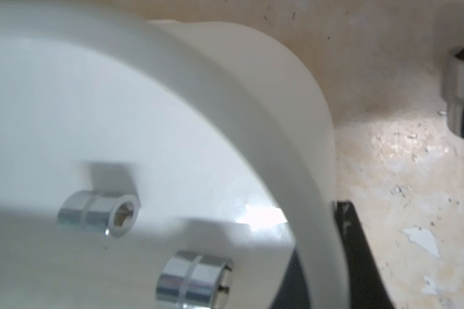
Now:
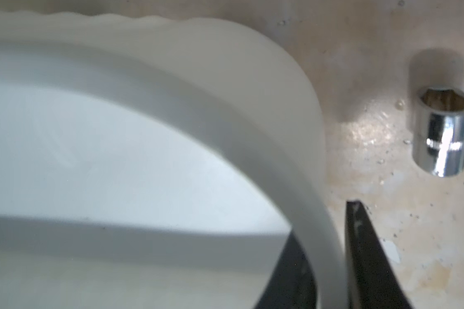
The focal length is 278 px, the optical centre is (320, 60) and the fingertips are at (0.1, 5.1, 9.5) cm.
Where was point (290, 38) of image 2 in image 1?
out of view
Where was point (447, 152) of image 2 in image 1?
out of view
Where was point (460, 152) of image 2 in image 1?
out of view
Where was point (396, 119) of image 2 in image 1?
[428, 86]
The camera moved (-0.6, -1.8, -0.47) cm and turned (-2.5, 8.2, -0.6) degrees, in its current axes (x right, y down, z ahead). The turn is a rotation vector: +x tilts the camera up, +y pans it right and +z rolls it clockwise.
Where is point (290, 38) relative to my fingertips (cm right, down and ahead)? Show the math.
In image 1: out of view, so can't triangulate
Estimated depth ≈ 10.6 cm
Right of the camera = (x - centre x) * depth / focal length = (290 - 320) * 10.6 / 278 = -1.1 cm
Down from the camera = (y - centre y) * depth / focal length = (38 - 60) * 10.6 / 278 = -0.8 cm
Offset = (right, down, depth) - fingertips = (-1.1, -0.8, 10.6) - (0.1, 5.1, 9.5) = (-1.2, -5.9, 1.1) cm
Between the fingers? no
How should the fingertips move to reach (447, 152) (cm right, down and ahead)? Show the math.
In image 1: out of view, so can't triangulate
Estimated depth ≈ 9.7 cm
Right of the camera ≈ 4.4 cm
Down from the camera ≈ 3.0 cm
Offset = (right, down, depth) - fingertips = (4.4, 3.0, 9.7) - (0.1, 5.1, 9.5) = (4.3, -2.1, 0.2) cm
Between the fingers? maybe
